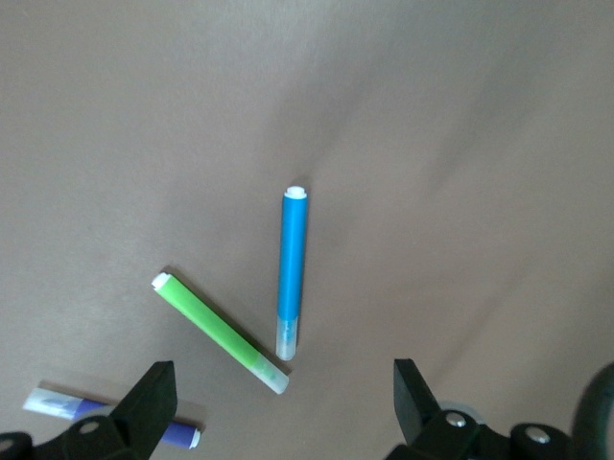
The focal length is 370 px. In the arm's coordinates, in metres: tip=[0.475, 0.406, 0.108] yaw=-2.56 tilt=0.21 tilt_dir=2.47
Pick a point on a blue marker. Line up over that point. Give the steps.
Blue marker: at (290, 273)
Going straight down, the gripper lands at: (282, 269)
Error right in the image ≈ 0.006 m
Error up in the image ≈ -0.003 m
Image right, in the arm's axes = (cos(yaw), sin(yaw)) = (cos(-2.56), sin(-2.56)) = (-0.836, -0.549)
Image up, in the arm's axes = (-sin(yaw), cos(yaw)) = (0.549, -0.836)
Move = error right × image right + error up × image up = 0.006 × (-0.836, -0.549) + (-0.003) × (0.549, -0.836) = (-0.007, -0.001) m
Target = tip + move = (0.475, 0.406) + (-0.007, -0.001) = (0.468, 0.405) m
Distance to move = √((-0.007)² + (-0.001)²) = 0.007 m
Lined up before the move (within 0.02 m)? 0.007 < 0.02, so yes
